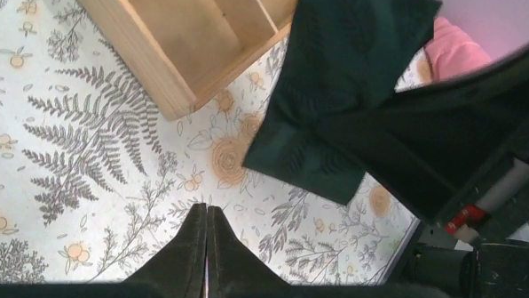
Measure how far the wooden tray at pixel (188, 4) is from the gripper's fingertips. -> 9.8 inches
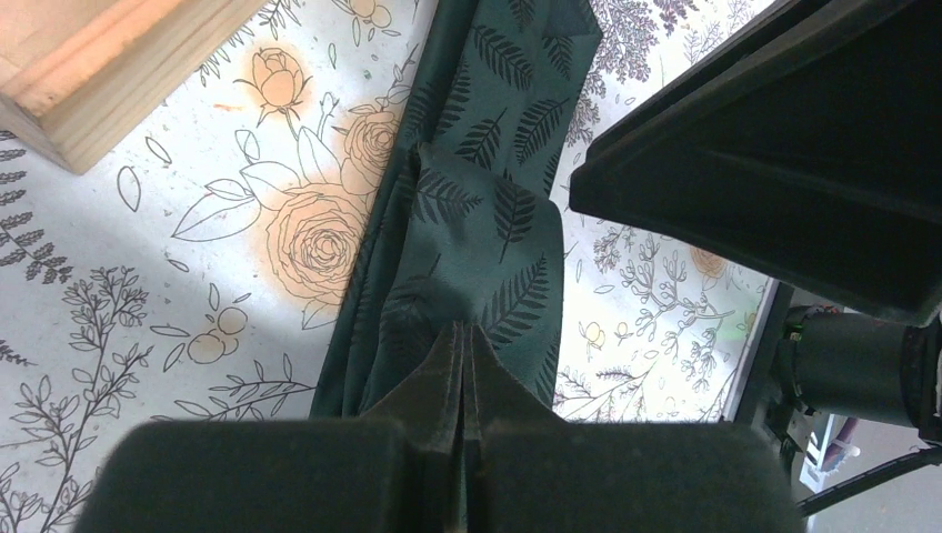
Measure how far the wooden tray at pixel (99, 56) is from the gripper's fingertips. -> 4.3 inches
